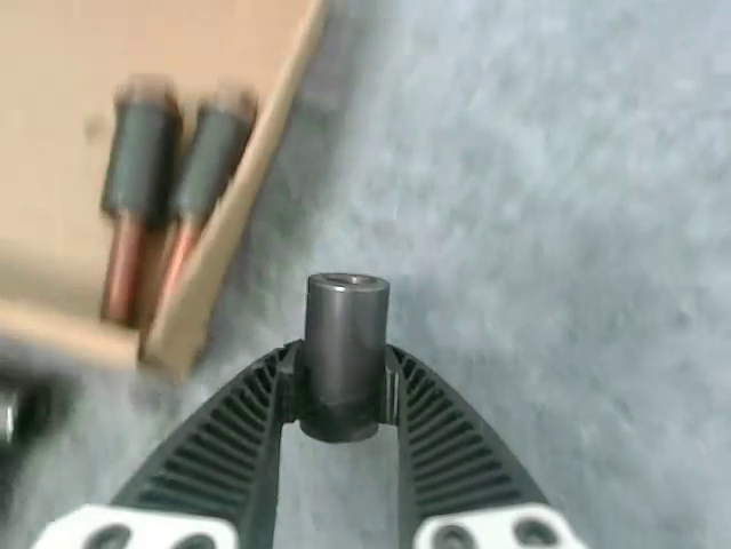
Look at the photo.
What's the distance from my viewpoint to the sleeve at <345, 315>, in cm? 10.7
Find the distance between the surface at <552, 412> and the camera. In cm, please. 15.3
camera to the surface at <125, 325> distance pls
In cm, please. 14.3
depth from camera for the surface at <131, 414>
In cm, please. 14.1
